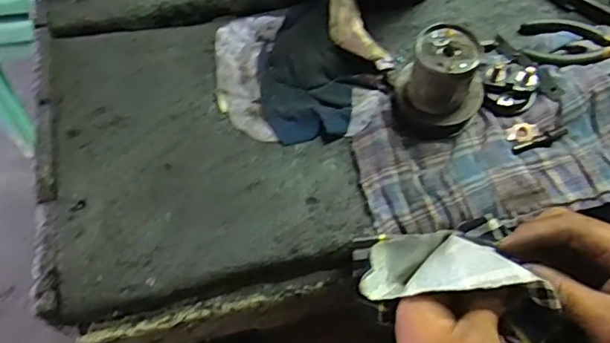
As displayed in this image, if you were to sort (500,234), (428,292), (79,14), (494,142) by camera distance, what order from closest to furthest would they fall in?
(428,292)
(500,234)
(494,142)
(79,14)

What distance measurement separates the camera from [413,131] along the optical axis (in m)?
0.492

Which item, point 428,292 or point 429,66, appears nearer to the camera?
point 428,292

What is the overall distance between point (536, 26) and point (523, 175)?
0.529 feet

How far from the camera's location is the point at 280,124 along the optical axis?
0.508 metres

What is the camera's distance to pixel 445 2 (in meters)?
0.569

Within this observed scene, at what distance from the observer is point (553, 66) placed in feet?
1.671

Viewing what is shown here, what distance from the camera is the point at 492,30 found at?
0.556 m

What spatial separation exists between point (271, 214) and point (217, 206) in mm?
46

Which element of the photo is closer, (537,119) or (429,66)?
(429,66)

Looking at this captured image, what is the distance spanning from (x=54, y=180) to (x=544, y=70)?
432 millimetres

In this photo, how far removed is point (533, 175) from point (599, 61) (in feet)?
0.432

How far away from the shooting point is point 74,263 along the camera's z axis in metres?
0.441

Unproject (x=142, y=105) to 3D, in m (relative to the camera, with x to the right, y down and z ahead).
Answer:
(-0.149, -0.061, 0.523)

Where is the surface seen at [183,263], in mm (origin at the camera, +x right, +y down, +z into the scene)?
(-95, 72, 446)

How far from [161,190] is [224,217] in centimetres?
6.0

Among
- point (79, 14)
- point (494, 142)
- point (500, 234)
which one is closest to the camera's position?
point (500, 234)

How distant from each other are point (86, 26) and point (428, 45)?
33.0 cm

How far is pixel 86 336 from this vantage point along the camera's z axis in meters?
0.439

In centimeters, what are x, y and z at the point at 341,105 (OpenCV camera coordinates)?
(3.2, -5.9, 51.2)

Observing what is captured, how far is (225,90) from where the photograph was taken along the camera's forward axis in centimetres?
52.5

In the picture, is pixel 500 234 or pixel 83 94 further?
pixel 83 94

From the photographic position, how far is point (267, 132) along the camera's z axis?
0.507 metres
